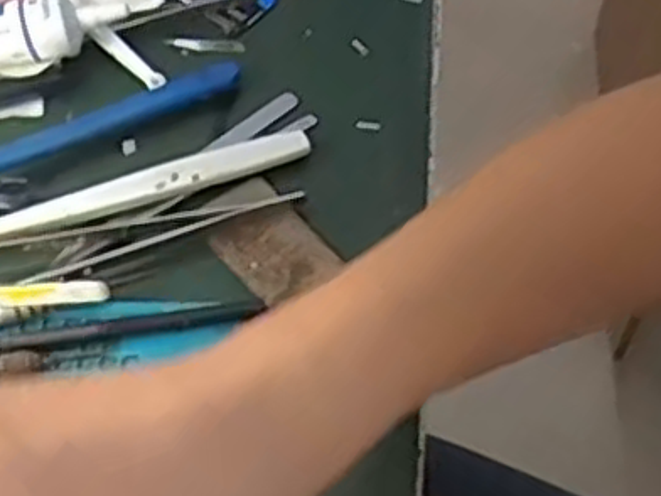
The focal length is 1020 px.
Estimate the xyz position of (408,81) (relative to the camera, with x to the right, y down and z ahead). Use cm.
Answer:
(3.6, -7.6, 46.1)

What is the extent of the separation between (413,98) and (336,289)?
0.701ft

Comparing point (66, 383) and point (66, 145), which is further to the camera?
point (66, 145)

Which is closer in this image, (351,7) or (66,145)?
(66,145)

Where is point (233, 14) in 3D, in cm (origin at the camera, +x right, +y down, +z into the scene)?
(-4.6, -11.1, 48.4)

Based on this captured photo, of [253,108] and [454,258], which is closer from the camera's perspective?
[454,258]

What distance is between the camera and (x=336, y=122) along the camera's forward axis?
0.445 metres

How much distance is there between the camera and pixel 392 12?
1.598 ft

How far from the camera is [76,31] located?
44.8 cm

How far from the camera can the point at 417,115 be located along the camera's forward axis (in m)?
0.448

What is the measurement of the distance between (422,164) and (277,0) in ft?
0.400

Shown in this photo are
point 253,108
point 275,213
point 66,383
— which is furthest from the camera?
point 253,108

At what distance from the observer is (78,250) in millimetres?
399

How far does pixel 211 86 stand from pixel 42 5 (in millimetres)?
78

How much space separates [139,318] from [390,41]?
7.22 inches

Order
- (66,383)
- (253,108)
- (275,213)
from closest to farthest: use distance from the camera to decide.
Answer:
(66,383) < (275,213) < (253,108)

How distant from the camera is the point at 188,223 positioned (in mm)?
406

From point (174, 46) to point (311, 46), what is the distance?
0.063 m

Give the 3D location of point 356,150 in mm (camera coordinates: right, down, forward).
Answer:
(11, -42, 438)

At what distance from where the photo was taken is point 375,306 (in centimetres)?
25.2

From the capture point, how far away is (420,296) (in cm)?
25.7

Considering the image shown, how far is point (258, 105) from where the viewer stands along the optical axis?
45.3 centimetres

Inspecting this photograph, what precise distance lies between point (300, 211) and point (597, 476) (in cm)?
76.0
